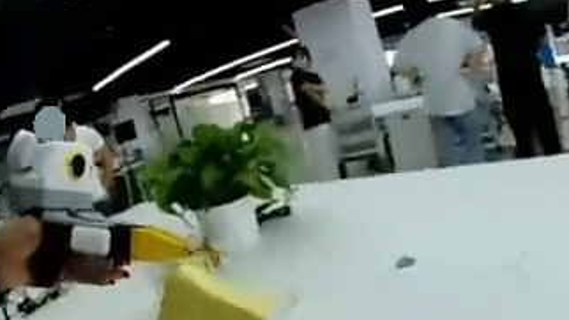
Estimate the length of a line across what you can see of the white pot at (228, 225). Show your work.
Actual size ≈ 13.7 cm
Opposite edges: (203, 236), (255, 219)
Size in the image = √((255 − 203)² + (236 − 219)²) = 55 px
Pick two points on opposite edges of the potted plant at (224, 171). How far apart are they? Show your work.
Actual size ≈ 26.8 cm
Opposite edges: (195, 211), (261, 124)
Size in the image = √((261 − 195)² + (211 − 124)²) = 109 px
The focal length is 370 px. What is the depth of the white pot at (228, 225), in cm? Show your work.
Distance = focal length × actual size ÷ size in the image = 370 × 13.7 ÷ 55 = 92.2 cm
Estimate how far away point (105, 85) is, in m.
5.286
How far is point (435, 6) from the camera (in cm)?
517.3
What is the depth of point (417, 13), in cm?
537.2
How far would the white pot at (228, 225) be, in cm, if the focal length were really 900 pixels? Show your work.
Distance = focal length × actual size ÷ size in the image = 900 × 13.7 ÷ 55 = 224.2 cm
